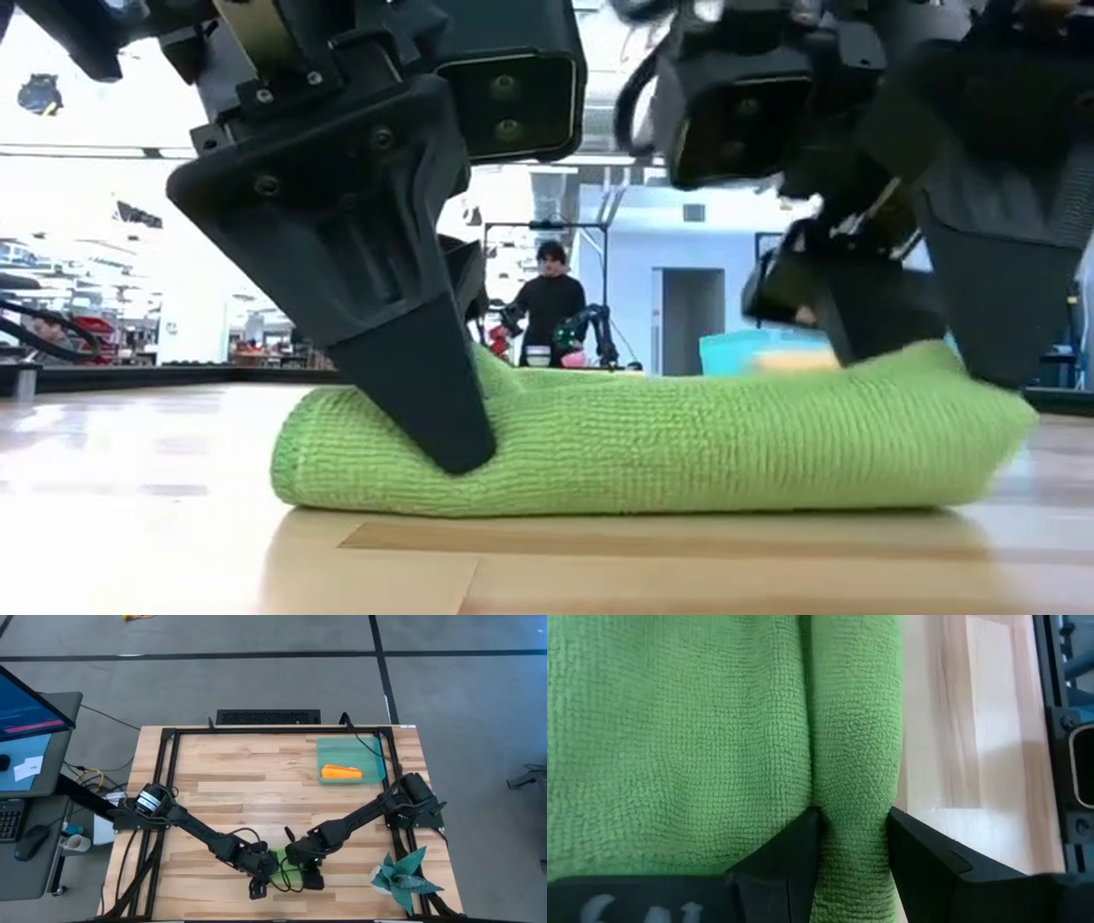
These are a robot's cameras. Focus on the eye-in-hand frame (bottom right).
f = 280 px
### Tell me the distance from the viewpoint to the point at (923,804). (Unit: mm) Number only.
124

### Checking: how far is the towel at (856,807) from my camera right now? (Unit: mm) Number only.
99

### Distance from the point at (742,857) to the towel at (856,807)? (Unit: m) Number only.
0.044

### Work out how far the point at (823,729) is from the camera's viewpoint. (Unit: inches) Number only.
4.2

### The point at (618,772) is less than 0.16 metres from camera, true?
yep

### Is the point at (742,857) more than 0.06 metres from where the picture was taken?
yep

